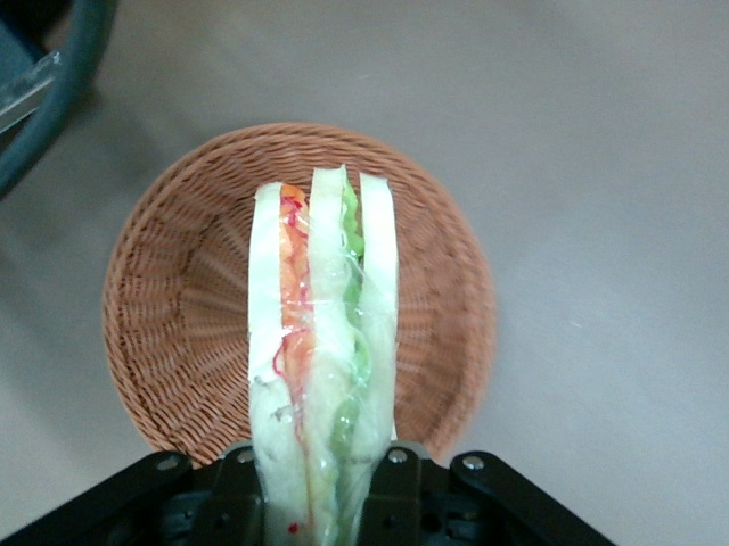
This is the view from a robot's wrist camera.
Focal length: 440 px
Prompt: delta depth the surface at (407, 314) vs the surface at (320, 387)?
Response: 23.9 centimetres

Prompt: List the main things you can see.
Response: Sandwich, wicker basket, black gripper, part of a blue-green rimmed object

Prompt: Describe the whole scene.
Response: A black gripper at the bottom of the view holds a wrapped sandwich with white bread and orange-red and green fillings. Behind it is a round, reddish-brown woven basket on a plain grey surface. Part of something with a curved blue-green rim shows in the top left corner.

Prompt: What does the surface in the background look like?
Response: It is a plain, smooth grey surface.

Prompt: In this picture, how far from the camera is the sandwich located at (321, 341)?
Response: 11.8 centimetres

